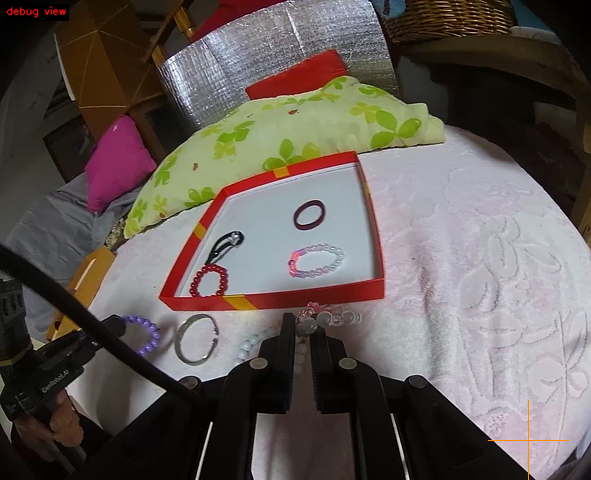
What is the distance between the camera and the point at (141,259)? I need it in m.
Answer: roughly 0.43 meters
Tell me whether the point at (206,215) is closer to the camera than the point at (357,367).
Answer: no
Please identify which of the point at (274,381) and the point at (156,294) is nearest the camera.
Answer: the point at (274,381)
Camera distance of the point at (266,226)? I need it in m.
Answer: roughly 0.32 meters
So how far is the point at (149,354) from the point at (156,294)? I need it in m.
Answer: roughly 0.12 meters
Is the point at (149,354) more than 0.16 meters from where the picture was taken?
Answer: yes
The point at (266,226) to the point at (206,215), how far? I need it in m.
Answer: roughly 0.13 meters
